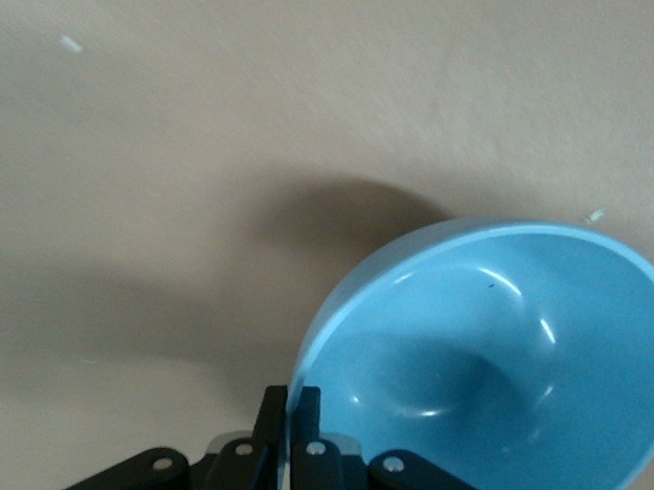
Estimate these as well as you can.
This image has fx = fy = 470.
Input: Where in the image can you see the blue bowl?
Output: [498, 373]
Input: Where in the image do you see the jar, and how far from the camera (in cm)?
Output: I don't see the jar anywhere in the frame.
